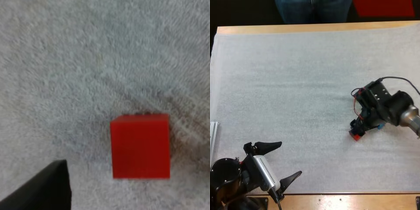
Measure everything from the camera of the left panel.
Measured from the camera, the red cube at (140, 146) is 17 centimetres away.
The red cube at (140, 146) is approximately 4 centimetres in width.
